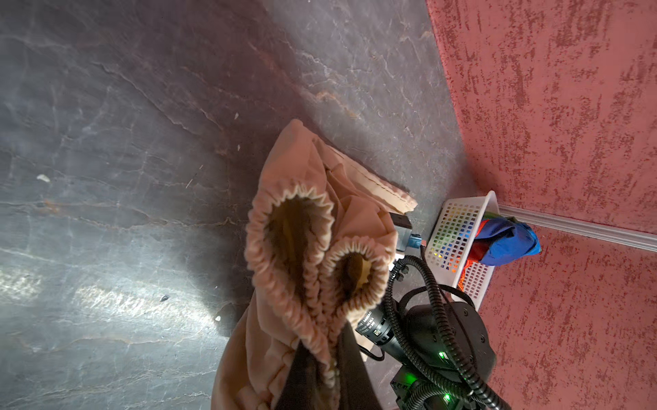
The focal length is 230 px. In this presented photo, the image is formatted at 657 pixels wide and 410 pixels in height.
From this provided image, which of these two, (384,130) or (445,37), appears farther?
(445,37)

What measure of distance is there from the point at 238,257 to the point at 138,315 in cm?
9.8

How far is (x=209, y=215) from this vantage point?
0.236 m

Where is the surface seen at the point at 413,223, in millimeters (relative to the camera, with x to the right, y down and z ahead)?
(209, 45, 547)

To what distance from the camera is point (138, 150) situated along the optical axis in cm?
18.8

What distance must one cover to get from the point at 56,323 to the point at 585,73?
74.5cm

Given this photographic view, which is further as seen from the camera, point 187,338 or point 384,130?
point 384,130

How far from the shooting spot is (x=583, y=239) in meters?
0.721

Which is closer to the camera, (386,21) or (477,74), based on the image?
(386,21)

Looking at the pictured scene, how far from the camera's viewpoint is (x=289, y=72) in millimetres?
261

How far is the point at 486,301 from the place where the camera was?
2.608 feet

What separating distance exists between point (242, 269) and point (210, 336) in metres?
0.078

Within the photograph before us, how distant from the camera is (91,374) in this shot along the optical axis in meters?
0.198

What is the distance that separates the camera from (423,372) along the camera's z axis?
0.242 m

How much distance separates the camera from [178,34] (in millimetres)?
189

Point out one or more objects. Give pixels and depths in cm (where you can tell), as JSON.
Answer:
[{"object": "rainbow shorts", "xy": [508, 241], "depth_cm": 51.7}, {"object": "elastic band", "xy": [295, 213]}, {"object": "white perforated basket", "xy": [458, 219], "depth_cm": 57.9}]

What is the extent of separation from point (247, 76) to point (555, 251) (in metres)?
1.008

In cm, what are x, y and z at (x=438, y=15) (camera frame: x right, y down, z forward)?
(21.3, -33.2, 43.3)
